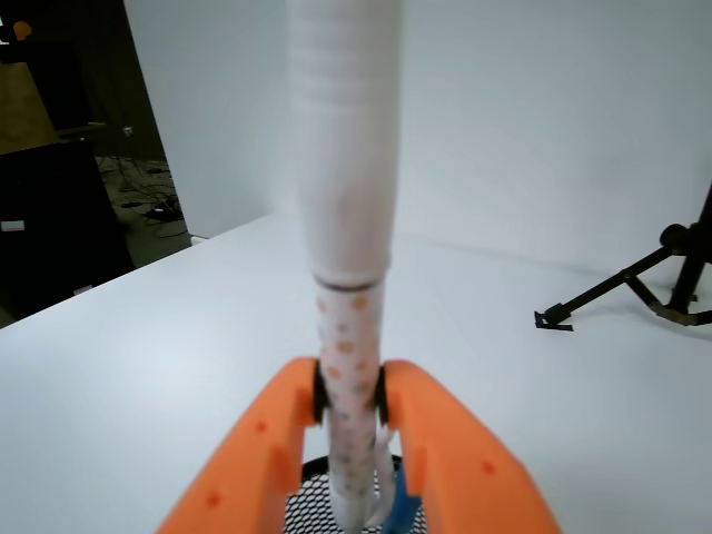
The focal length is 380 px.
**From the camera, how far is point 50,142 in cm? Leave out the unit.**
136.1

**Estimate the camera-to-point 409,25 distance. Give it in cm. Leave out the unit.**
42.4

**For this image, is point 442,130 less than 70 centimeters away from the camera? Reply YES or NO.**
YES

